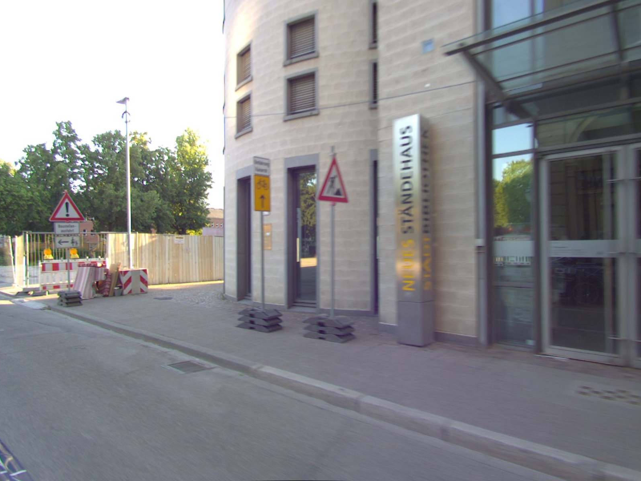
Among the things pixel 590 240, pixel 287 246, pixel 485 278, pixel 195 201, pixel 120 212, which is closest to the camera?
pixel 590 240

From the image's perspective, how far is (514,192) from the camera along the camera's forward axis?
18.8ft

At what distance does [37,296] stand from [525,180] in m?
13.7

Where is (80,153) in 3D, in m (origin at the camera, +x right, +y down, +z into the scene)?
(-27.27, -9.57, 44.20)

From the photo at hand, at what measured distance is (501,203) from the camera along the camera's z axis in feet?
19.0

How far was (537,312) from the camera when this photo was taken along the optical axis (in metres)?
5.52

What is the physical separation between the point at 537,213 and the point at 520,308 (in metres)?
1.33

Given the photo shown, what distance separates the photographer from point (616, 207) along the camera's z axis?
5.05 metres

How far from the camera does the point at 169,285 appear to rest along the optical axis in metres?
16.1

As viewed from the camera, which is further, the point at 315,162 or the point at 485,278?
the point at 315,162

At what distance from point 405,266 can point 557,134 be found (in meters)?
3.46

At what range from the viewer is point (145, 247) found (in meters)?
15.5

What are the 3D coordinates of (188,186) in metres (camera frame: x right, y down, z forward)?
(-23.72, -9.27, 70.43)

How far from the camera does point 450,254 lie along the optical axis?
6.01 m

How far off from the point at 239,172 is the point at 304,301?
3.61 metres

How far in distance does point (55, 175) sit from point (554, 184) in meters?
47.1

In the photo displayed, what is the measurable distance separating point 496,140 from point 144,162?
61503mm

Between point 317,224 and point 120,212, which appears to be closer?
point 317,224

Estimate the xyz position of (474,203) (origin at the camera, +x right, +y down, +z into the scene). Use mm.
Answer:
(2194, -507, 5809)

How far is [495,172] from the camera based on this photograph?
5836 mm

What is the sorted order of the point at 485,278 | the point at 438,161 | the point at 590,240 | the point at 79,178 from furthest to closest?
the point at 79,178, the point at 438,161, the point at 485,278, the point at 590,240

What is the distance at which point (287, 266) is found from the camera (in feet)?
28.7
